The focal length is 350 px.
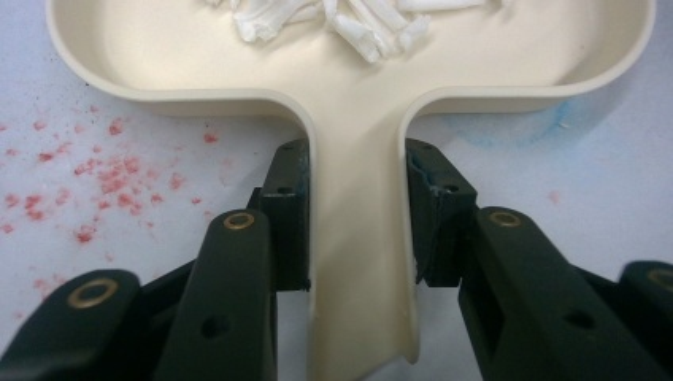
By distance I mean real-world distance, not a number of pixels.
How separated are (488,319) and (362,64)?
0.250 ft

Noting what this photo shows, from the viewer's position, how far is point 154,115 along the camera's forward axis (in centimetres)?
11.5

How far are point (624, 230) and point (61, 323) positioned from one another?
14.1 centimetres

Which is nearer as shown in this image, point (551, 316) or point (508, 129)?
point (551, 316)

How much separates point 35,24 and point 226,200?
9.5 cm

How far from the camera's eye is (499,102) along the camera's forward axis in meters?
0.09

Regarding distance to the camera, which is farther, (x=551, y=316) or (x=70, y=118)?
(x=70, y=118)

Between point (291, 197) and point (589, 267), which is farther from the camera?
point (589, 267)

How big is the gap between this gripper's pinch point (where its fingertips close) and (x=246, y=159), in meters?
0.04

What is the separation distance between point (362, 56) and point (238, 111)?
0.04m

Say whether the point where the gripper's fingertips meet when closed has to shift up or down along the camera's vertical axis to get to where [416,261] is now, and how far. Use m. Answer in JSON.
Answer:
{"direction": "down", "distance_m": 0.022}

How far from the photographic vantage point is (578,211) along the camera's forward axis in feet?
0.35

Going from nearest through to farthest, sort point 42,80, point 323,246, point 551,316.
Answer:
point 551,316
point 323,246
point 42,80

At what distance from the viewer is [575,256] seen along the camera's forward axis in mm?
106

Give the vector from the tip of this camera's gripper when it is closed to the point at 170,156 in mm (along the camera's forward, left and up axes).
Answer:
(5, 59, 7)

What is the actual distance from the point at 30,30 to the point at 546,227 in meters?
0.19

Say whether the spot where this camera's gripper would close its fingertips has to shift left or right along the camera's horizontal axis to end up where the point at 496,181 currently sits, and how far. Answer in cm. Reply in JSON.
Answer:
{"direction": "right", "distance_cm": 4.6}

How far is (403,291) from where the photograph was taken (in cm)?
9.2

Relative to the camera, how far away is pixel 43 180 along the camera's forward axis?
113 mm

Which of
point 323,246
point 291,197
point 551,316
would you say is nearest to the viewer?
point 551,316

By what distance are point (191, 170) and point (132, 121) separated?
2.7cm

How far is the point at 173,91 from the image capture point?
0.276ft

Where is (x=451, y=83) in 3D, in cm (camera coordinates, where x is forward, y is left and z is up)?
(10.4, -3.5, 3.2)

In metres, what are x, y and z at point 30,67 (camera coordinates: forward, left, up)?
(0.119, 0.106, 0.043)

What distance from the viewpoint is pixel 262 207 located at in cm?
7.2

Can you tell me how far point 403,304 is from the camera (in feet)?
0.30

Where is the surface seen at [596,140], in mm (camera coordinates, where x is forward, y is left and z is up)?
(111, -84, 16)
